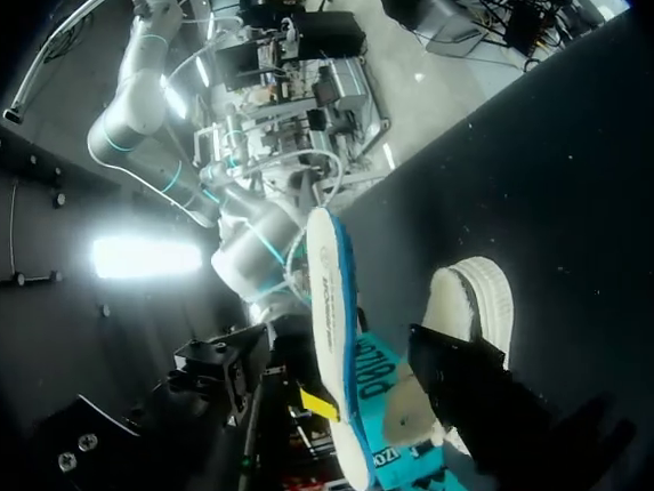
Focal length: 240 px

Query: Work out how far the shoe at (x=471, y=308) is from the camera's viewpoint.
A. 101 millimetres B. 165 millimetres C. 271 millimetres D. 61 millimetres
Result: B. 165 millimetres
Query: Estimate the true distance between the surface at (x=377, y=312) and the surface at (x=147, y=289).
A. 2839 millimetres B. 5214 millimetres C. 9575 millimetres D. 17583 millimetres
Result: A. 2839 millimetres
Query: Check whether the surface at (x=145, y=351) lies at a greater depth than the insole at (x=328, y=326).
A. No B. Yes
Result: B. Yes
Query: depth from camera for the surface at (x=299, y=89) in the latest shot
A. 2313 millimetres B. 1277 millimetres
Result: A. 2313 millimetres
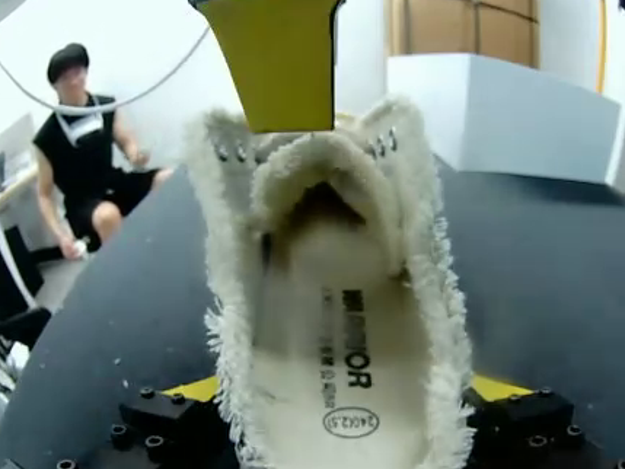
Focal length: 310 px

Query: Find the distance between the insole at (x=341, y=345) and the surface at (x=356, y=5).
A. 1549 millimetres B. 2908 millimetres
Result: A. 1549 millimetres
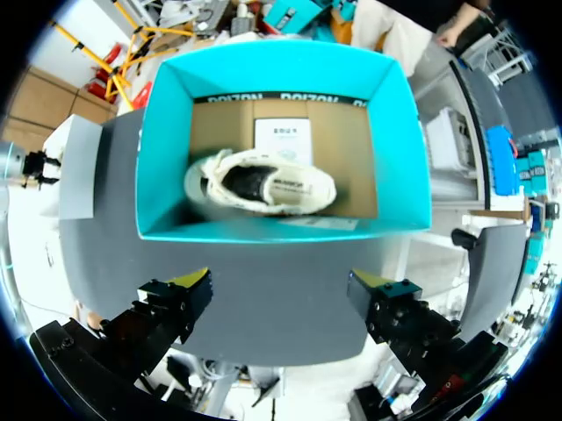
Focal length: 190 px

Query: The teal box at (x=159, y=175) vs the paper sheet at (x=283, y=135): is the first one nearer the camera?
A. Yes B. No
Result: A. Yes
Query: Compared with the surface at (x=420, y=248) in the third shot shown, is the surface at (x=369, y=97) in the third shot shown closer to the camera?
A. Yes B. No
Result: A. Yes
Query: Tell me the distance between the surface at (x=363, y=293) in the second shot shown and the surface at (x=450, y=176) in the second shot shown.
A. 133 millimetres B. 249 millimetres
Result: B. 249 millimetres
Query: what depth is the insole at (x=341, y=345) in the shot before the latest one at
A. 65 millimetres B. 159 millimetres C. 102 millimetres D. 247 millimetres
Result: C. 102 millimetres
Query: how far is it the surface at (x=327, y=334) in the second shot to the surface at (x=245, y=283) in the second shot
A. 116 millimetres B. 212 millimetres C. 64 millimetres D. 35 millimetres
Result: D. 35 millimetres
